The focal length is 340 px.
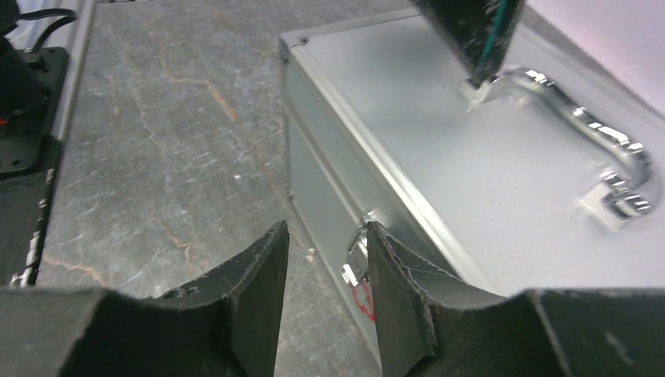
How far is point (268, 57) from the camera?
44.8 cm

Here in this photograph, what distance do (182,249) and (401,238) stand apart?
20.8 cm

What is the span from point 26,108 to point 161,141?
0.138 metres

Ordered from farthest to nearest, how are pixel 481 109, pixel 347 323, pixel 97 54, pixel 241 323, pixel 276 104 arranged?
pixel 97 54, pixel 276 104, pixel 347 323, pixel 481 109, pixel 241 323

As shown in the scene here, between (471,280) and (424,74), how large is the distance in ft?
0.379

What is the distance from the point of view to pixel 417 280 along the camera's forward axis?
83mm

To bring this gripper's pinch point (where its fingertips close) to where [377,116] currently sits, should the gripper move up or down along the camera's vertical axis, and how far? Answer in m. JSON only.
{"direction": "up", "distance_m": 0.051}

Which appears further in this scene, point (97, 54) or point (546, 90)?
point (97, 54)

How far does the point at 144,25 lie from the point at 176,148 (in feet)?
0.814

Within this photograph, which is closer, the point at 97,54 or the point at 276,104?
the point at 276,104

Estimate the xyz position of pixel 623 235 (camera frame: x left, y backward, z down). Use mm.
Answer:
(-112, -129, 17)

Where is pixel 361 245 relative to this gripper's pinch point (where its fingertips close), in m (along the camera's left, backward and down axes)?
(-0.017, -0.024, 0.012)

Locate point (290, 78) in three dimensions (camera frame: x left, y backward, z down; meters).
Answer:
(0.024, -0.198, -0.065)

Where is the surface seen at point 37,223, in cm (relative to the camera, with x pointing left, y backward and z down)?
(24.9, -28.5, 2.9)

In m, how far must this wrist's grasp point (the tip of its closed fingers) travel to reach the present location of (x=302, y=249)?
0.146

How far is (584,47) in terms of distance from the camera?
533 millimetres

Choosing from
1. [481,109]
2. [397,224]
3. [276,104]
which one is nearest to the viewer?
[397,224]

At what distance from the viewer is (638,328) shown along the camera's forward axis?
32 mm

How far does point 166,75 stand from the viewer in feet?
1.350

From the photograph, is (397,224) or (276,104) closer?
(397,224)

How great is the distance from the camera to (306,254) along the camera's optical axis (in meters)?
0.288

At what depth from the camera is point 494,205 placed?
134 millimetres

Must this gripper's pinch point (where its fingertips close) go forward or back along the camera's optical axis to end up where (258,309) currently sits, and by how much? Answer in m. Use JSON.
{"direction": "back", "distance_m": 0.067}

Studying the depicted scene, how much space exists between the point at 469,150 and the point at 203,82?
1.161 ft

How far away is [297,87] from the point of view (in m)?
0.194

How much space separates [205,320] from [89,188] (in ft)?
1.088

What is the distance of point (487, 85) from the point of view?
6.51 inches
